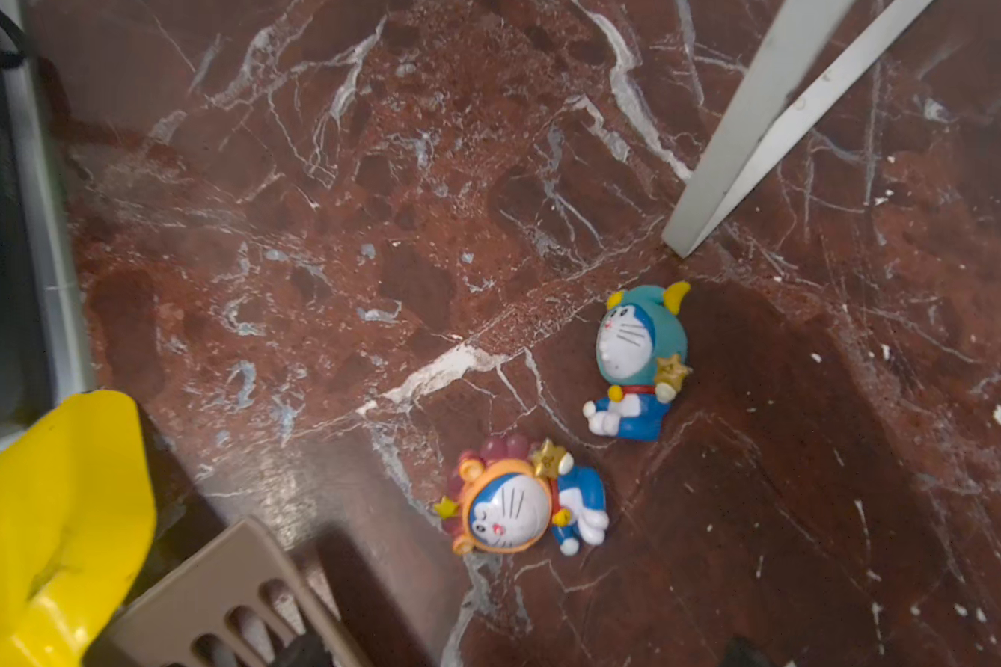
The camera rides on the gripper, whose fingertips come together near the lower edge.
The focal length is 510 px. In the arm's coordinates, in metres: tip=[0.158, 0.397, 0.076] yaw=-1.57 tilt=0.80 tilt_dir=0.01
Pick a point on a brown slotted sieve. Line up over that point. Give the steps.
Brown slotted sieve: at (249, 618)
Spot straight below the gripper: (510, 618)
Error right in the picture ≈ -0.078 m
Error up in the picture ≈ 0.001 m
Picture right, in the arm's axes = (cos(yaw), sin(yaw)) = (cos(-1.57), sin(-1.57)) = (0.001, -1.000)
Picture up, in the arm's axes = (-sin(yaw), cos(yaw)) = (1.000, 0.001)
Move = error right × picture right + error up × picture up = -0.078 × (0.001, -1.000) + 0.001 × (1.000, 0.001) = (0.001, 0.078) m
New position = tip + move = (0.158, 0.397) + (0.001, 0.078) = (0.159, 0.475) m
Length of the move = √(0.001² + 0.078²) = 0.078 m
Already lined up (within 0.02 m)? 0.078 ≥ 0.02, so no
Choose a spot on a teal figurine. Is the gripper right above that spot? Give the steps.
Teal figurine: at (638, 353)
Spot straight below the gripper: (510, 618)
Error right in the picture ≈ 0.040 m
Error up in the picture ≈ 0.073 m
Picture right, in the arm's axes = (cos(yaw), sin(yaw)) = (cos(-1.57), sin(-1.57)) = (0.001, -1.000)
Picture up, in the arm's axes = (-sin(yaw), cos(yaw)) = (1.000, 0.001)
Move = error right × picture right + error up × picture up = 0.040 × (0.001, -1.000) + 0.073 × (1.000, 0.001) = (0.073, -0.040) m
New position = tip + move = (0.158, 0.397) + (0.073, -0.040) = (0.231, 0.357) m
Length of the move = √(0.073² + (-0.040)²) = 0.083 m
Lined up (within 0.02 m)? 0.083 ≥ 0.02, so no
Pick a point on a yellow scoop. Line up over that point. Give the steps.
Yellow scoop: at (40, 540)
Spot straight below the gripper: (510, 618)
Error right in the picture ≈ -0.126 m
Error up in the picture ≈ 0.021 m
Picture right, in the arm's axes = (cos(yaw), sin(yaw)) = (cos(-1.57), sin(-1.57)) = (0.001, -1.000)
Picture up, in the arm's axes = (-sin(yaw), cos(yaw)) = (1.000, 0.001)
Move = error right × picture right + error up × picture up = -0.126 × (0.001, -1.000) + 0.021 × (1.000, 0.001) = (0.021, 0.126) m
New position = tip + move = (0.158, 0.397) + (0.021, 0.126) = (0.179, 0.523) m
Length of the move = √(0.021² + 0.126²) = 0.128 m
Already lined up (within 0.02 m)? 0.128 ≥ 0.02, so no
